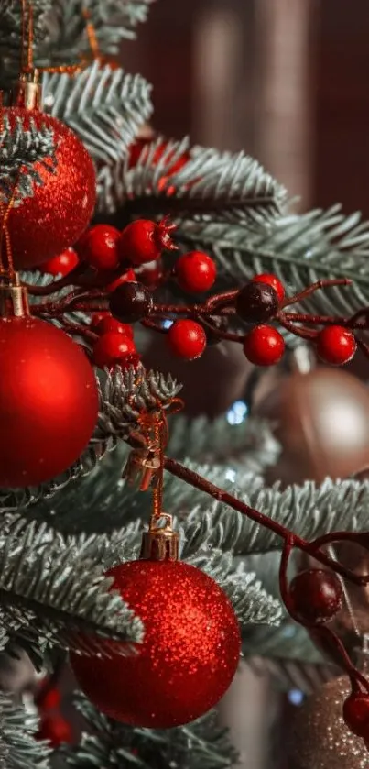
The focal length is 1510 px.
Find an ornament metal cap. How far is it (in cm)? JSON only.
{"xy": [160, 541], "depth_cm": 53.2}
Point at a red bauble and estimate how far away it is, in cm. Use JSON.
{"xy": [167, 648], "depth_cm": 50.4}
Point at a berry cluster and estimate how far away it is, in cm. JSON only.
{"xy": [189, 323], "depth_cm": 54.1}
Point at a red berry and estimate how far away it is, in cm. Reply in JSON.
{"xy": [145, 241], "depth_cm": 54.5}
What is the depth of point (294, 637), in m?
0.74
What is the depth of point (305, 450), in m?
0.75
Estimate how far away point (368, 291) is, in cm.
66.4
